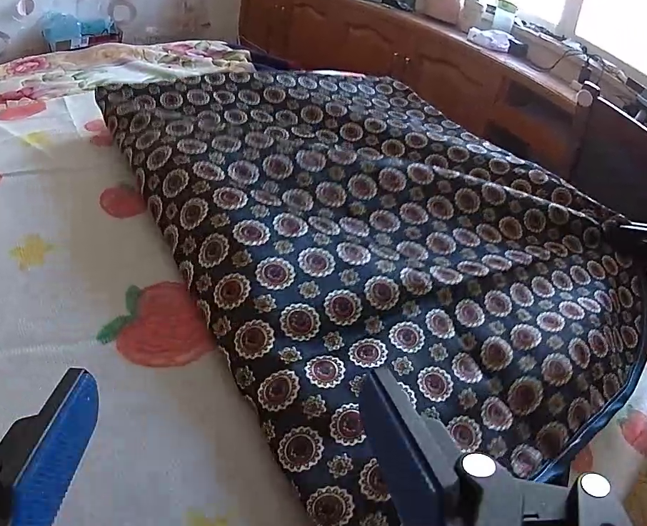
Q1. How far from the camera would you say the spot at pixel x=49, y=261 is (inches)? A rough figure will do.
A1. Around 7 in.

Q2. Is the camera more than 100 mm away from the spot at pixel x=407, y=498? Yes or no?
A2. no

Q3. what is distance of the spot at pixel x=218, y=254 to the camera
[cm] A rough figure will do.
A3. Looks like 18 cm.

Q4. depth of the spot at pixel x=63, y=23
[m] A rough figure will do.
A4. The camera is 1.39 m from the spot at pixel x=63, y=23.

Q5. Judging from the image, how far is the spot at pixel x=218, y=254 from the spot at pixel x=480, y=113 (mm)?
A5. Straight line: 1289 mm.

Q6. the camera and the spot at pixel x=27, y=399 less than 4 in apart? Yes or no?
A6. no

